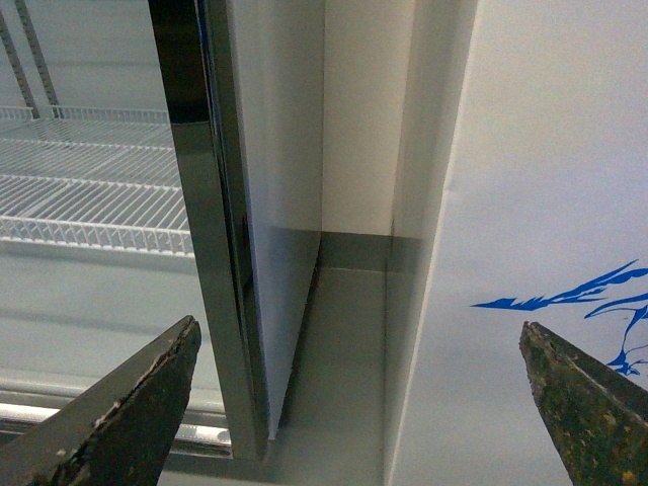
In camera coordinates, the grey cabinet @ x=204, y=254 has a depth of thirty-three centimetres.
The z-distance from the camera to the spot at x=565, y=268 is twenty-eight centimetres.
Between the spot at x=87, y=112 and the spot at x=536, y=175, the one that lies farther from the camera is the spot at x=87, y=112.
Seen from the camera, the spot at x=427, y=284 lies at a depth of thirty centimetres.
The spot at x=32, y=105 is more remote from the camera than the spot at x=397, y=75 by twelve centimetres.
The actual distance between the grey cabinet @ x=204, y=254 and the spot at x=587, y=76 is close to twenty-eight centimetres.
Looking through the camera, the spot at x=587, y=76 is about twenty-one centimetres away.
